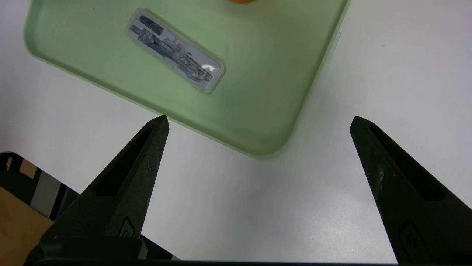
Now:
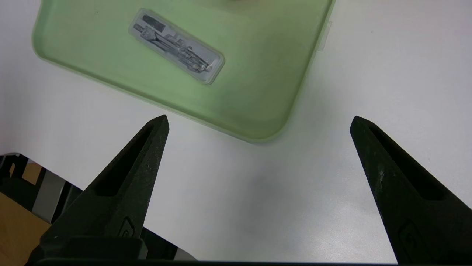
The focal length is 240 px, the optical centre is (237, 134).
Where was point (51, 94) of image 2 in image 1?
[45, 94]
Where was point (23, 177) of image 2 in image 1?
[21, 171]
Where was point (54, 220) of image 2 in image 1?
[53, 217]
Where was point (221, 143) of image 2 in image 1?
[221, 156]
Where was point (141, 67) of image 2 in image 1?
[139, 70]
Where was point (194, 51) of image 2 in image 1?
[194, 58]
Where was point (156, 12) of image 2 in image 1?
[155, 12]
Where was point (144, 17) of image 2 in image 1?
[141, 18]
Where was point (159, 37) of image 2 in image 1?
[158, 41]
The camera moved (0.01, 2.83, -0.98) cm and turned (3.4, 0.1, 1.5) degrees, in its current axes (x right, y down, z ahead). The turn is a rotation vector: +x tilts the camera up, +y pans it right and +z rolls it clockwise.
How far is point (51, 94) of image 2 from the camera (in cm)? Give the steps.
Match in image 1: (45, 94)
Lens distortion: small
Corrected for the turn = (45, 94) rotated by (-3.4, -0.1, -1.5) degrees = (45, 113)
Shift in y = 113 − 94 = 19 px
Pixels from centre = 113 − 134 = -21 px
Depth = (focal length × move down − pixels from centre × move ahead) ÷ shift = (240 × 2.83 − (-21) × (-0.98)) ÷ 19 = (679.2 − 20.58) ÷ 19 = 658.62 ÷ 19 = 34.7 cm
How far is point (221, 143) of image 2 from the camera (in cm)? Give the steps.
Match in image 1: (221, 156)
Lens distortion: small
Corrected for the turn = (221, 156) rotated by (-3.4, -0.1, -1.5) degrees = (221, 171)
Shift in y = 171 − 143 = 28 px
Pixels from centre = 171 − 134 = 37 px
Depth = (focal length × move down − pixels from centre × move ahead) ÷ shift = (240 × 2.83 − 37 × (-0.98)) ÷ 28 = (679.2 − (-36.26)) ÷ 28 = 715.46 ÷ 28 = 25.6 cm
